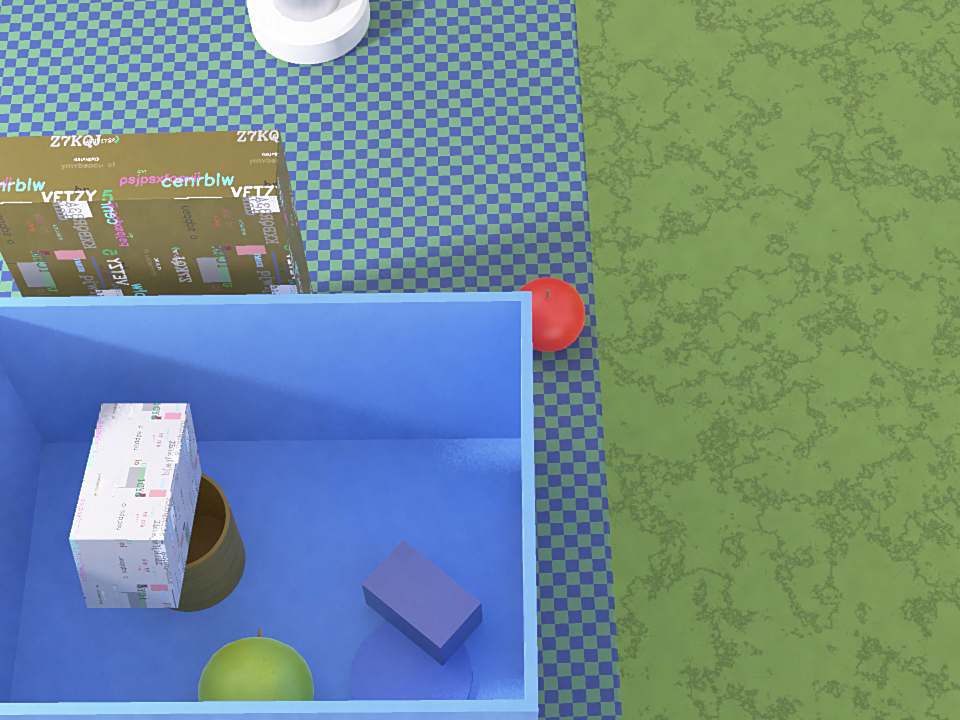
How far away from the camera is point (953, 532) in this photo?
2.085 metres

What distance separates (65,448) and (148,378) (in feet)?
0.456

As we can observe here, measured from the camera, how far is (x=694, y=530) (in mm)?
2093

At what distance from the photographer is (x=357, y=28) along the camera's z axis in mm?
1591

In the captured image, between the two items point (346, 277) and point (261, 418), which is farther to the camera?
point (346, 277)

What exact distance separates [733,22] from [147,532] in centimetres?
152.4

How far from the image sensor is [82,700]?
4.319 ft

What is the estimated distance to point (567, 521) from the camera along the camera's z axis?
4.529ft

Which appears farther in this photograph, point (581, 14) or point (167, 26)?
point (581, 14)

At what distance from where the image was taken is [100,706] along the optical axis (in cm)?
109.0

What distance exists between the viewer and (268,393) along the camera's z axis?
1.344m

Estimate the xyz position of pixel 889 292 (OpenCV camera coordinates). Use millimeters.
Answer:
(522, -86, 2243)

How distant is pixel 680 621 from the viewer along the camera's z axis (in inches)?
80.28

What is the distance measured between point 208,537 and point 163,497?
183 mm

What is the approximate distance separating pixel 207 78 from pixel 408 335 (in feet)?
1.483

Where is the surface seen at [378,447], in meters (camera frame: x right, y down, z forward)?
(-0.081, 0.070, 1.412)

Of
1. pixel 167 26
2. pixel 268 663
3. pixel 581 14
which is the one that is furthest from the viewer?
pixel 581 14

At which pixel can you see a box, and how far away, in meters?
(137, 506), 1.190 meters
